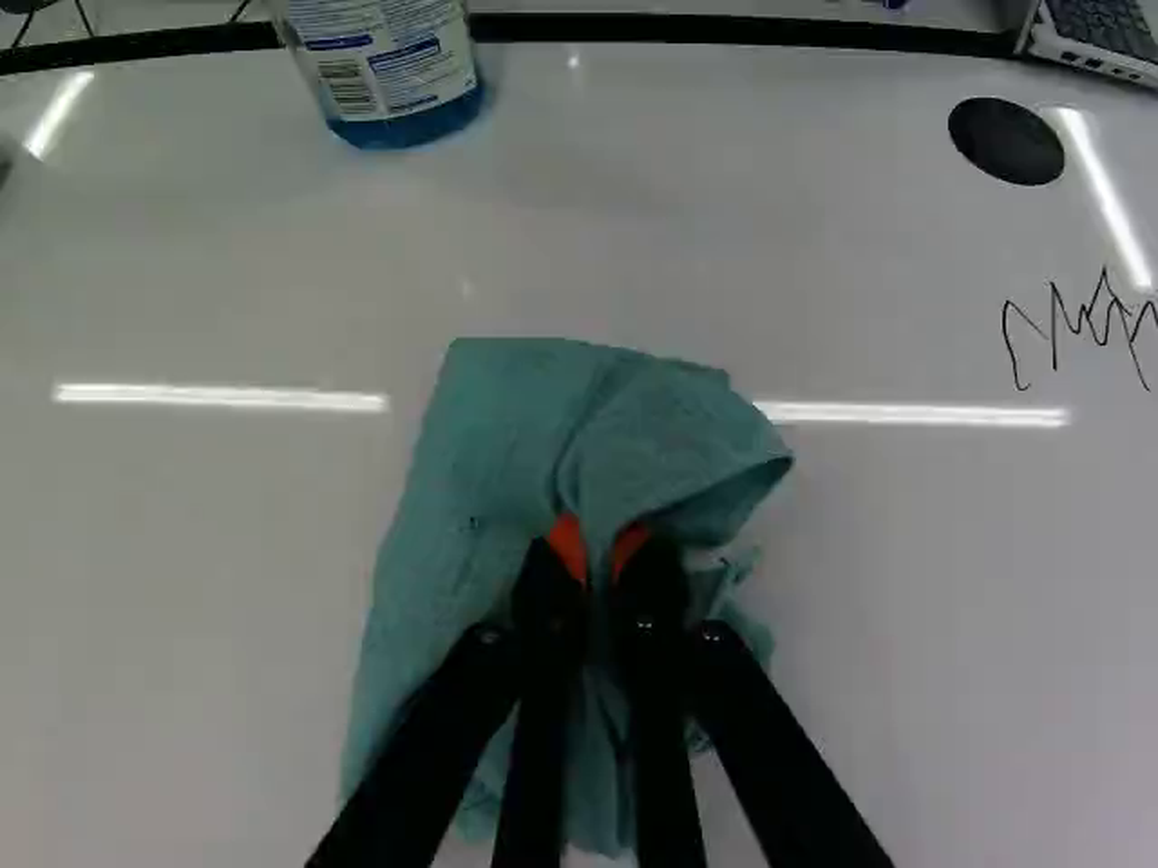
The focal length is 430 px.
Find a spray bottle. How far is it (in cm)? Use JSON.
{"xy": [402, 69], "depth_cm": 25.7}
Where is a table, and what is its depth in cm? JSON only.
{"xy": [199, 597], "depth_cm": 20.9}
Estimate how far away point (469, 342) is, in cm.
22.1
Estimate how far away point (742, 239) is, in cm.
28.1
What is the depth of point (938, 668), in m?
0.204
